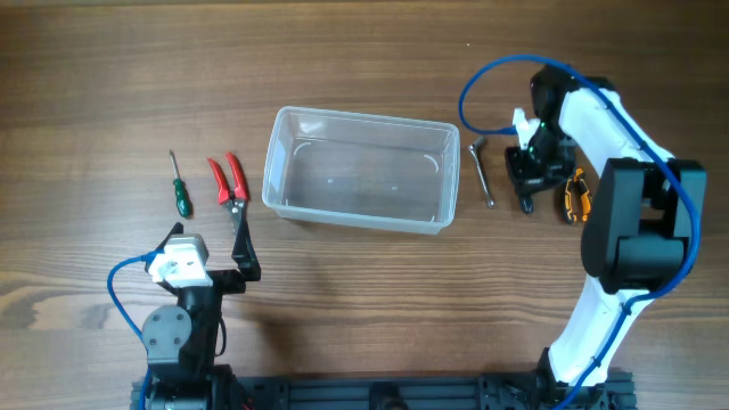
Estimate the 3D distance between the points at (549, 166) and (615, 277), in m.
0.311
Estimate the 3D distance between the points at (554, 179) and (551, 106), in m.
0.185
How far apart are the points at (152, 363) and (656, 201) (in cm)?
56.8
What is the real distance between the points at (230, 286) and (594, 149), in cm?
49.1
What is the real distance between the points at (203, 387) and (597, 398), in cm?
50.6
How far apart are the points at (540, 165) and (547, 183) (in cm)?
4.9
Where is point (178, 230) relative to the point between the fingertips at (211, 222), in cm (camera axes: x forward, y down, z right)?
-0.1, 1.2, -4.8
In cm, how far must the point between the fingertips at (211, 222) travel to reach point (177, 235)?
5.3
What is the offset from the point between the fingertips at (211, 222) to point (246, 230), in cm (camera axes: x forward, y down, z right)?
-1.0, 1.1, 5.4
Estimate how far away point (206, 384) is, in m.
0.635
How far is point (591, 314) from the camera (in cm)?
59.0
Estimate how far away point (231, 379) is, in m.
0.702
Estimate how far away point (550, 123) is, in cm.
73.2
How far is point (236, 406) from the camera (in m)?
0.712
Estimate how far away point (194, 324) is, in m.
0.597
